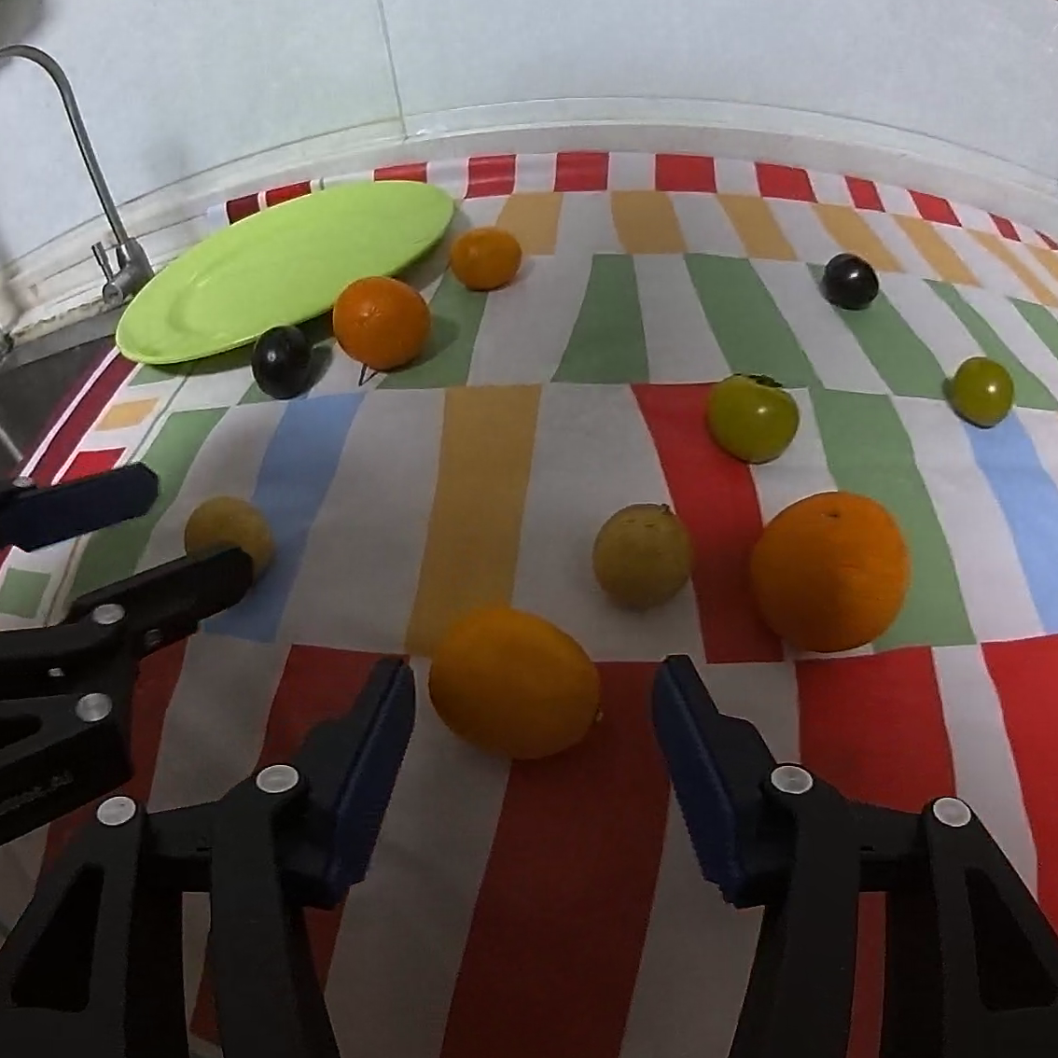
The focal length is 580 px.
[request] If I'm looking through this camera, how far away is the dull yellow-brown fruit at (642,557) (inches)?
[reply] Looks like 5.2 inches.
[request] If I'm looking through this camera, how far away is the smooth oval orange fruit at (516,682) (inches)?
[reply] Looks like 4.4 inches.
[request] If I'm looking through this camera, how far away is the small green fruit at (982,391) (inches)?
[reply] Looks like 6.6 inches.
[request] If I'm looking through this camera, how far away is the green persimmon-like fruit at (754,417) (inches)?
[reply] Looks like 6.4 inches.
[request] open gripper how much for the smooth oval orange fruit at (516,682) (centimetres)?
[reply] 3.7 centimetres wide.
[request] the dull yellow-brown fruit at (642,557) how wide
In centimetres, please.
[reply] roughly 2.5 centimetres
